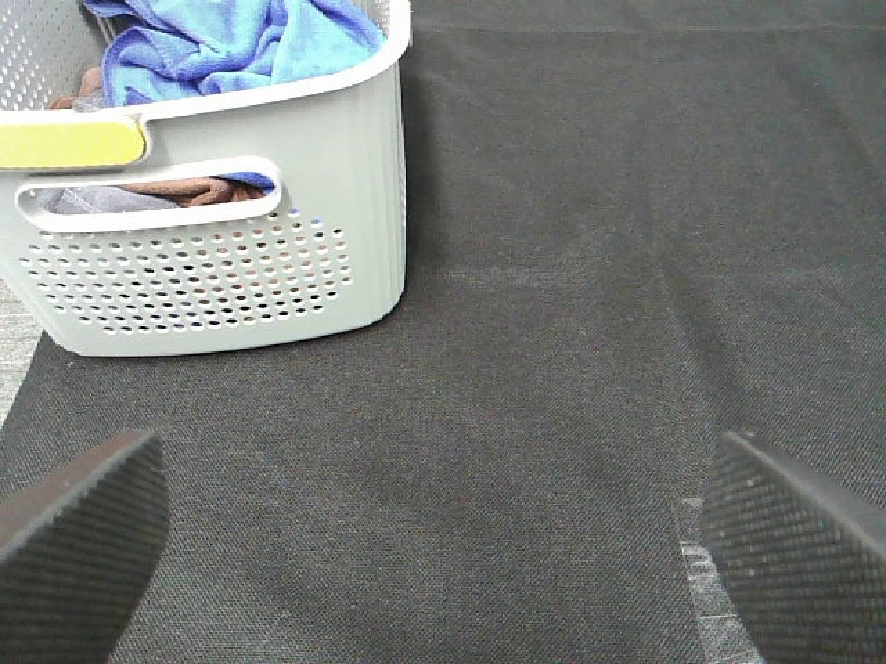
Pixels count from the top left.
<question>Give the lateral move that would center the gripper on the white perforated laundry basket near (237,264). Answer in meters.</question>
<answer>Left: 0.107 m</answer>
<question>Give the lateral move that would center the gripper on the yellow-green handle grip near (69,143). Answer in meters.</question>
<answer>Left: 0.152 m</answer>
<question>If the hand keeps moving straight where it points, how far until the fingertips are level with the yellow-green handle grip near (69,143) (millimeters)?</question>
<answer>194 mm</answer>
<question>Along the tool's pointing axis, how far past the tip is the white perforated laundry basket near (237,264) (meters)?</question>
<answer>0.256 m</answer>
